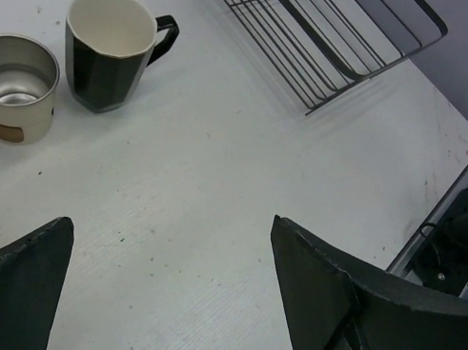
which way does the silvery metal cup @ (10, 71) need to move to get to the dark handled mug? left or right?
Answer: Right
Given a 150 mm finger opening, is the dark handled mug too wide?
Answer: No
